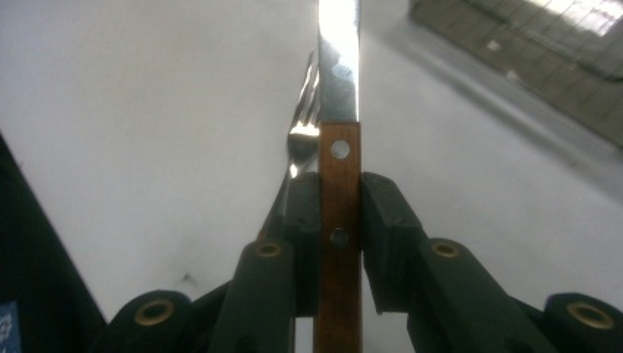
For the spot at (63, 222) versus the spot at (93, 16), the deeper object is the spot at (93, 16).
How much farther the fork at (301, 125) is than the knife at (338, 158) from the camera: 0.10 metres.
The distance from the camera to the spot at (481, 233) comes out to 0.15 metres.
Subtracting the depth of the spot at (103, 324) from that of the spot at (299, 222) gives -0.09 metres.
